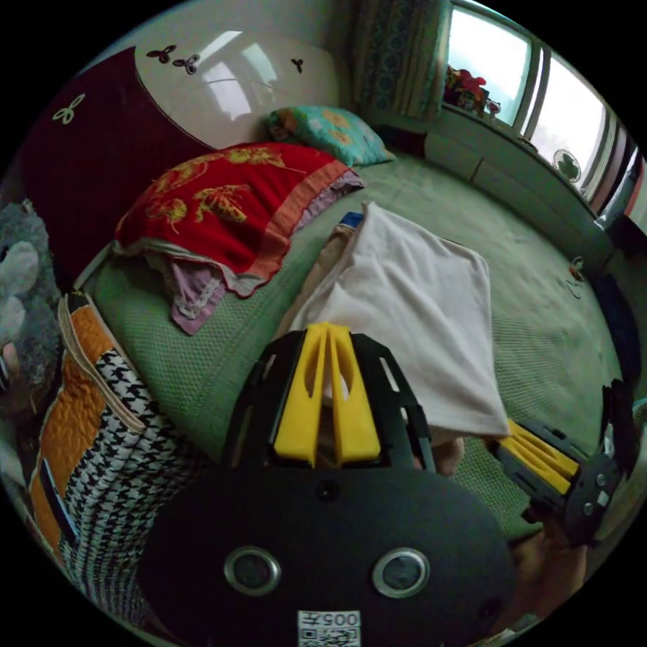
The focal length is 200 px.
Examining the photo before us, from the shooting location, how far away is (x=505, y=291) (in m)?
0.380

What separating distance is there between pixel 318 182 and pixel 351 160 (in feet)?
0.806

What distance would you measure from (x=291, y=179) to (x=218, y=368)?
1.408 feet

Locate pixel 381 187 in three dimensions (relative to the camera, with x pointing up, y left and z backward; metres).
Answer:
(0.486, -0.199, -0.616)

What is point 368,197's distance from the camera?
1.816 feet

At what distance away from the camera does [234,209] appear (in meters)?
0.316

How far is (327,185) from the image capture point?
1.552 ft

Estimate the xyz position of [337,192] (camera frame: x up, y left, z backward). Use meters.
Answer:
(0.372, -0.035, -0.508)

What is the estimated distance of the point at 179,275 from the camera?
10.83 inches

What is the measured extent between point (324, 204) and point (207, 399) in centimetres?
50.9

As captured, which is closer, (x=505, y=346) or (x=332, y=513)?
(x=332, y=513)

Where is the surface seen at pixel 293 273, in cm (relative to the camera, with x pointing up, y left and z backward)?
(9.0, 5.4, -35.1)

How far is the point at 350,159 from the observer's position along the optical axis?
563 millimetres

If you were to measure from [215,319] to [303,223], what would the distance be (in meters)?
0.292

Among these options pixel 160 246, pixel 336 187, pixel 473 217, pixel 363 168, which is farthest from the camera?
pixel 363 168

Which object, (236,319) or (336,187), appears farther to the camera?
(336,187)

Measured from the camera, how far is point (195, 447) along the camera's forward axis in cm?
30.6

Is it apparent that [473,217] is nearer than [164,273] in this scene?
No

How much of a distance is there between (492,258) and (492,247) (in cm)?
9.0

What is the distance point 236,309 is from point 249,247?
0.126m

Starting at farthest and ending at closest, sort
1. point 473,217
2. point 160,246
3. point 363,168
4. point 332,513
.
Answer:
point 363,168
point 473,217
point 160,246
point 332,513

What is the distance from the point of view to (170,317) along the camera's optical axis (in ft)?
0.912

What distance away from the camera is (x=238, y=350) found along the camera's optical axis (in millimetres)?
268
